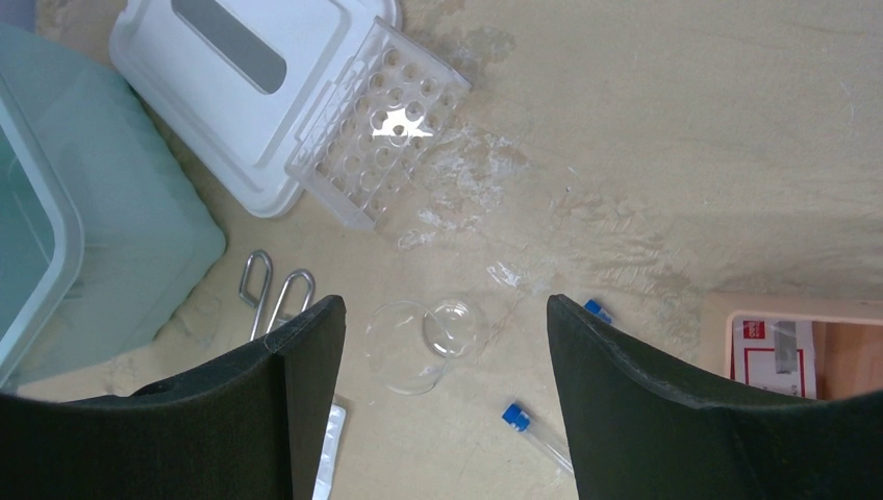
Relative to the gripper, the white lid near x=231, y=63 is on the left.
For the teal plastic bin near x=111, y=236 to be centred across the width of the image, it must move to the right.
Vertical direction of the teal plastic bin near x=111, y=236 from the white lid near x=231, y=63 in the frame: down
